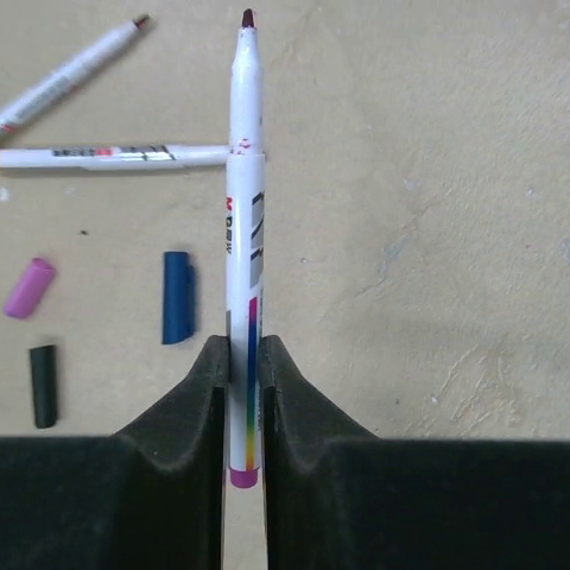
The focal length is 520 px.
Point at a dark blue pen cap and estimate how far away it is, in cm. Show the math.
Position in the image: (179, 278)
Edges: (177, 342), (180, 252)
Span in pixels = √((180 − 177)² + (342 − 252)²) = 90 px
True span ≈ 4.0 cm
Distance = focal length × true span ÷ span in pixels = 520 × 4.0 ÷ 90 = 23.1 cm
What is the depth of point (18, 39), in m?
0.24
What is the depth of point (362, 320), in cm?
21.8
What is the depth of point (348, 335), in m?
0.22
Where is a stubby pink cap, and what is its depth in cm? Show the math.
Position in the image: (29, 290)
Edges: (13, 317), (46, 260)
Span in pixels = √((46 − 13)² + (317 − 260)²) = 66 px
True span ≈ 3.2 cm
Distance = focal length × true span ÷ span in pixels = 520 × 3.2 ÷ 66 = 25.2 cm
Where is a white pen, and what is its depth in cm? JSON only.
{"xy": [39, 97], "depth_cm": 23.8}
